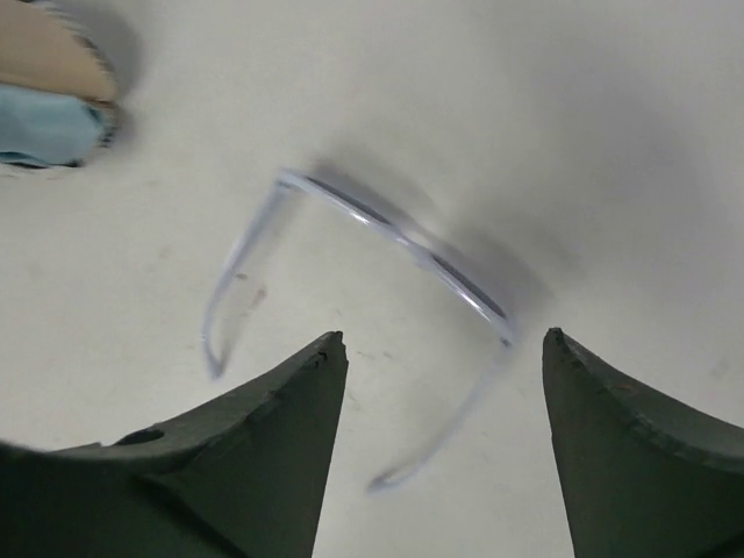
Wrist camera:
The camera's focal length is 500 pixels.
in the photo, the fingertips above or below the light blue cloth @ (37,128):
below
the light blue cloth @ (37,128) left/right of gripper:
left
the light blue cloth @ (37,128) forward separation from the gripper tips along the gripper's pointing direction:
17.3 cm
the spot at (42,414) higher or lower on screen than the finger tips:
lower
